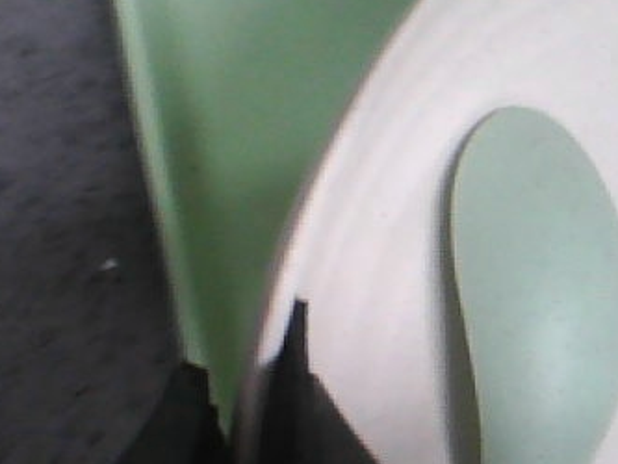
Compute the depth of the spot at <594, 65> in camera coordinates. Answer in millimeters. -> Looking through the camera, the spot at <594, 65> is about 191 mm away.
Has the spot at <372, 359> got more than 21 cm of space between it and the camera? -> No
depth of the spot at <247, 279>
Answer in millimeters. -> The spot at <247, 279> appears at a camera distance of 216 mm.
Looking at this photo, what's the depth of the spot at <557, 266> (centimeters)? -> The range from the camera to the spot at <557, 266> is 19.0 cm.
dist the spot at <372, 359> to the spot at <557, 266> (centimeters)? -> A string stretched from the spot at <372, 359> to the spot at <557, 266> would measure 4.8 cm.
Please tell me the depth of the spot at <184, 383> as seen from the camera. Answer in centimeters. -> Along the camera's viewing axis, the spot at <184, 383> is 11.7 cm out.
